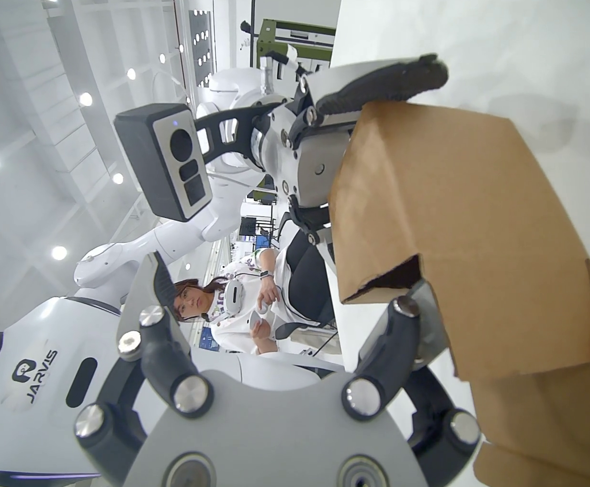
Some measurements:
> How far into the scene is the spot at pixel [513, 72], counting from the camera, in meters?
About 0.102 meters
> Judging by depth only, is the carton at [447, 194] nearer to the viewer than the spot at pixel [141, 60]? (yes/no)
Yes
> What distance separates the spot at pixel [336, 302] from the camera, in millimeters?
About 415 millimeters
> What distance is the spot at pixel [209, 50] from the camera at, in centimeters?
About 531.4 centimeters
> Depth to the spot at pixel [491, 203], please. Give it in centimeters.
About 8.1 centimeters
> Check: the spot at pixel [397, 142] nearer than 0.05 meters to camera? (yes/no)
No
